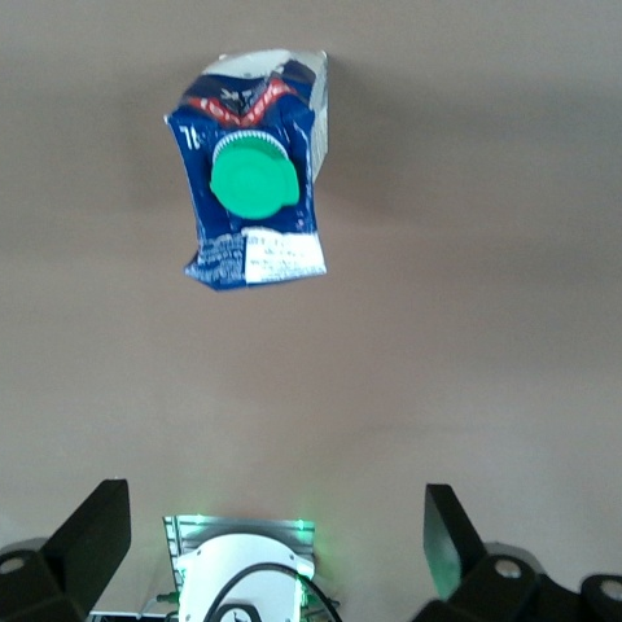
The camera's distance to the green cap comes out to 8 inches.
